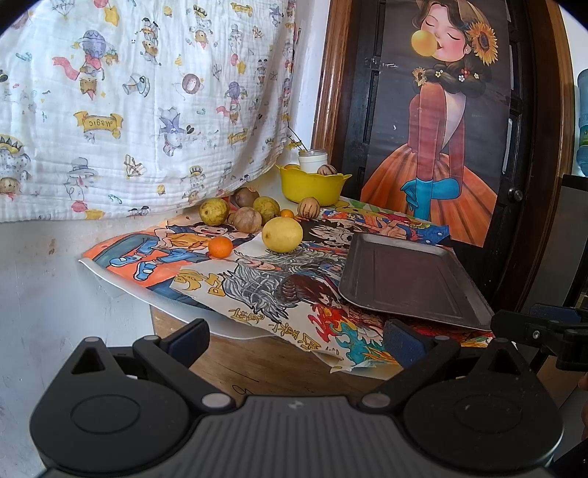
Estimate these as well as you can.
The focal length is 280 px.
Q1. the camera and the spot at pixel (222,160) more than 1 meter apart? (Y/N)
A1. N

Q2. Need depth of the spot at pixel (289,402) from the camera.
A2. 0.060 meters

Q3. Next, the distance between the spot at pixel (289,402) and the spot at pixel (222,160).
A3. 0.495 meters

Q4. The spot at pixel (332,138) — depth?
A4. 0.840 meters

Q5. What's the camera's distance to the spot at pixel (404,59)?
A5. 0.833 meters

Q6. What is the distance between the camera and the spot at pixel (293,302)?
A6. 0.255 meters

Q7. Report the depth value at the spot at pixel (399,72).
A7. 0.861 meters

